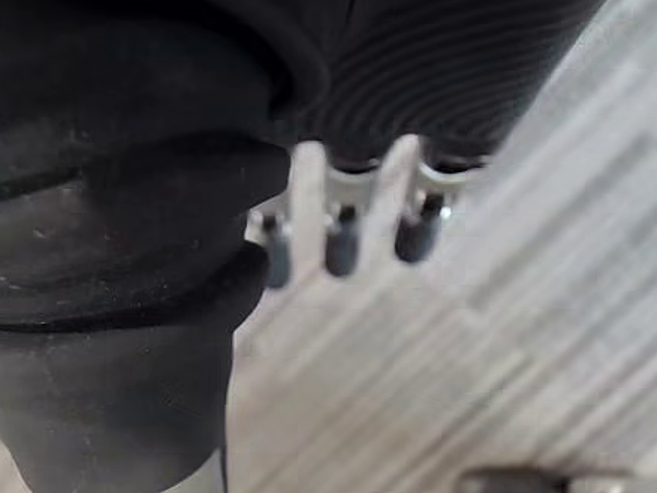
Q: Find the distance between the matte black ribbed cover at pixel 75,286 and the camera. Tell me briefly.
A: Looks like 2.4 inches.
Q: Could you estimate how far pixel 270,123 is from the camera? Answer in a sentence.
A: I'd estimate 2.9 inches.
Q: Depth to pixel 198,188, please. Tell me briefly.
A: 2.4 inches, roughly.
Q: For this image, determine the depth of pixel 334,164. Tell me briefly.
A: Approximately 4.9 inches.
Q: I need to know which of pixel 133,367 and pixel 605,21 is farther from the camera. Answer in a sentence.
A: The more distant is pixel 605,21.
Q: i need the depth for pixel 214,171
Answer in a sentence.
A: I'd say 2.5 inches.
